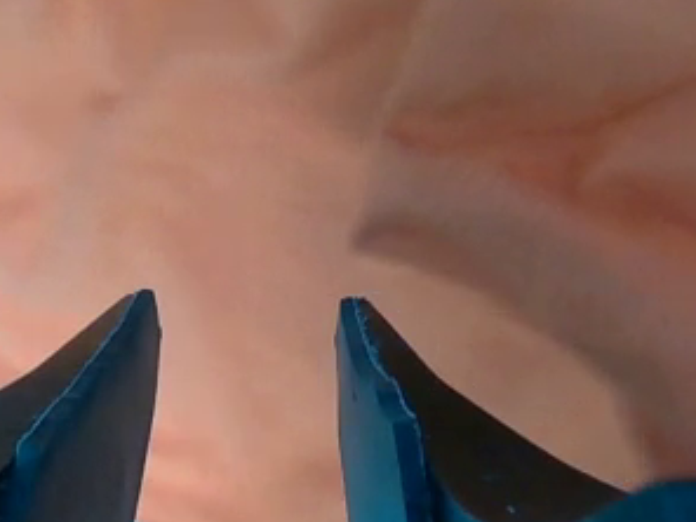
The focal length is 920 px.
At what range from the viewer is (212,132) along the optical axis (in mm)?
194

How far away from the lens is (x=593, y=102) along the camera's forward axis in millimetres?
152

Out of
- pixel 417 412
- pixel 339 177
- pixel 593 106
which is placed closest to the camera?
pixel 417 412

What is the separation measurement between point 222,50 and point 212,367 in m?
0.08

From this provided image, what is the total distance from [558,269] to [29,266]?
0.473ft

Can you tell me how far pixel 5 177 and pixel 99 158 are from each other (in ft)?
0.12

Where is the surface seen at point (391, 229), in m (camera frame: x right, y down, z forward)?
(0.008, -0.006, 0.184)

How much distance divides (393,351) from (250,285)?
95 millimetres

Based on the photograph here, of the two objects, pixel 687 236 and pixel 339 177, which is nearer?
pixel 687 236

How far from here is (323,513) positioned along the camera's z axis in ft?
0.74

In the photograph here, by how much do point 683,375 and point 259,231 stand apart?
0.291ft

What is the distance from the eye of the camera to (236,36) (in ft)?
0.59

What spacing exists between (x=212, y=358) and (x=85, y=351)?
11.0 cm

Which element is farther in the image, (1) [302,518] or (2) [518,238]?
(1) [302,518]

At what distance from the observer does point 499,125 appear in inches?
6.42

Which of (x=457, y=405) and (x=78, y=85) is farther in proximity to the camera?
(x=78, y=85)

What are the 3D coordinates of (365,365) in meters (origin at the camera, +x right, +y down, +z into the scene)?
(0.002, 0.013, 0.113)

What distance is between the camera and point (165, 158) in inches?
7.99

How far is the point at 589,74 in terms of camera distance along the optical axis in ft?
0.50

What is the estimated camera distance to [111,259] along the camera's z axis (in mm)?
226

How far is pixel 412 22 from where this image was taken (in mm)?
163

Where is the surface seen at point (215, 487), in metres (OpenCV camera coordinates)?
(-0.035, 0.059, 0.240)

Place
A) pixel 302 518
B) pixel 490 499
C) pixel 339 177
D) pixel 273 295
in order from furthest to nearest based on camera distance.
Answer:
pixel 302 518 > pixel 273 295 > pixel 339 177 > pixel 490 499
